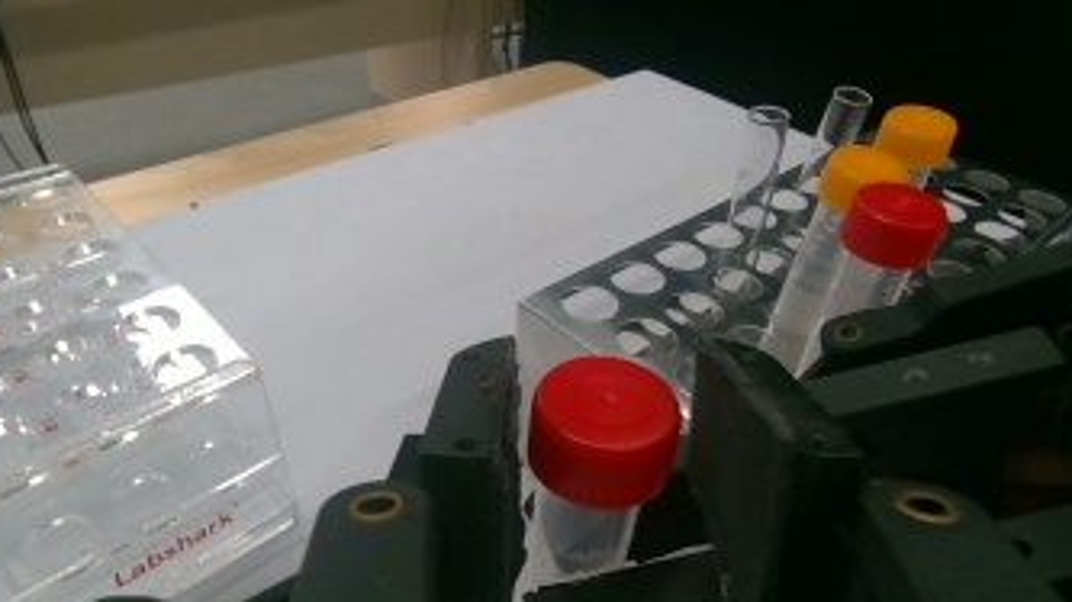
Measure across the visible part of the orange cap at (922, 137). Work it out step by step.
Physical size ≈ 2.0 cm
Endpoints: (883, 124), (950, 146)
Size in the image = sqrt((950 - 883)^2 + (146 - 124)^2) = 71 px
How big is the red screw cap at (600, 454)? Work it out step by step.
Physical size ≈ 2.1 cm
Endpoints: (594, 507), (613, 357)
Size in the image = sqrt((613 - 594)^2 + (507 - 357)^2) = 151 px
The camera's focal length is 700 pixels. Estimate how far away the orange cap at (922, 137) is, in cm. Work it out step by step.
Distance from the camera = focal length * physical size / size in the image = 700 * 2.0 / 71 = 19.7 cm
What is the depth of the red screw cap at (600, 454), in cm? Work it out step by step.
Distance from the camera = focal length * physical size / size in the image = 700 * 2.1 / 151 = 9.7 cm
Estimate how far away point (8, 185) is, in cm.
26.0
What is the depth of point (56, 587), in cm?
18.9
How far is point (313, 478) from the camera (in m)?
0.259
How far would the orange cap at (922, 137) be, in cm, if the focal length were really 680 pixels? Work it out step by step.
Distance from the camera = focal length * physical size / size in the image = 680 * 2.0 / 71 = 19.2 cm
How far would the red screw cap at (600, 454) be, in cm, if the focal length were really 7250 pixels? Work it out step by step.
Distance from the camera = focal length * physical size / size in the image = 7250 * 2.1 / 151 = 100.8 cm
